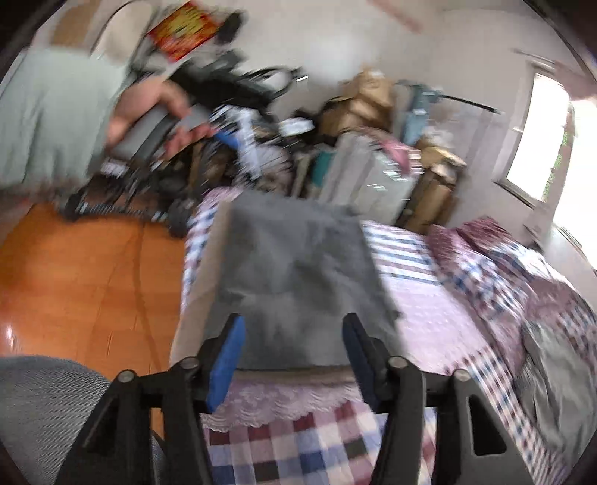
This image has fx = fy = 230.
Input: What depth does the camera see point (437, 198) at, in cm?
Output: 116.3
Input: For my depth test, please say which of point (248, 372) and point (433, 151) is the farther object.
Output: point (433, 151)
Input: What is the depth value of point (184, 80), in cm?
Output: 16.1
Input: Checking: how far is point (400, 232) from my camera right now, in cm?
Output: 79.5
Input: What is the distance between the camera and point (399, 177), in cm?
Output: 108.8
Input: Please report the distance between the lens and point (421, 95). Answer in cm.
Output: 105.2
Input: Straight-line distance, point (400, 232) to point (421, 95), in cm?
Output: 109.9
